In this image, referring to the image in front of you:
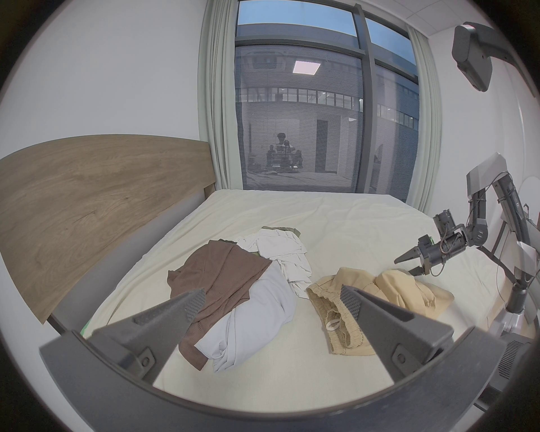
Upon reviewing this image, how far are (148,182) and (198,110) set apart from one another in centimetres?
95.7

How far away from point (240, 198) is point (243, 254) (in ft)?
2.356

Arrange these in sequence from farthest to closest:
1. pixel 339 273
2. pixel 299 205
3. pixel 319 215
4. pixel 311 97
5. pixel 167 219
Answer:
pixel 311 97 > pixel 299 205 > pixel 319 215 > pixel 167 219 > pixel 339 273

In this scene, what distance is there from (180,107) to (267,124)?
2.639 ft

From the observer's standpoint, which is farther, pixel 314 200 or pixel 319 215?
pixel 314 200

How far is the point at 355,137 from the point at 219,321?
1.828 m

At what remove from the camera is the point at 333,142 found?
4.465 feet

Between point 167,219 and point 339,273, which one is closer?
point 339,273

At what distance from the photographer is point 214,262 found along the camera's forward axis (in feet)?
1.363

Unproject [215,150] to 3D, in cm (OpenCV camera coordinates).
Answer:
(-50.1, -60.2, 120.5)

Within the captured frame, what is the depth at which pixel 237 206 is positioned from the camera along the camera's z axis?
0.968 m

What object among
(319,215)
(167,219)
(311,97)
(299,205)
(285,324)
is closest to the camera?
(285,324)

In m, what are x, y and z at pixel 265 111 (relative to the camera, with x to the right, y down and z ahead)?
(-0.059, -1.039, 1.247)

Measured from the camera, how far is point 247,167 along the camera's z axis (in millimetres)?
1481

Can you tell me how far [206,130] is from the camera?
113.1cm

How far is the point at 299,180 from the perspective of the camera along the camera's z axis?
1557mm

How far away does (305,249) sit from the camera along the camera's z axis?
0.553 m

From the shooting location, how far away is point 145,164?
0.504 meters

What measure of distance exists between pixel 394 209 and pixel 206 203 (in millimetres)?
1499

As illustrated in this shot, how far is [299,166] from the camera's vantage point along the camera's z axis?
148.7 centimetres

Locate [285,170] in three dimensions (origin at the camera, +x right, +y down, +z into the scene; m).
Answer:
(0.148, -0.494, 1.506)

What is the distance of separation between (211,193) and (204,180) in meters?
0.238

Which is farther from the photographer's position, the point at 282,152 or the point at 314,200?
the point at 282,152
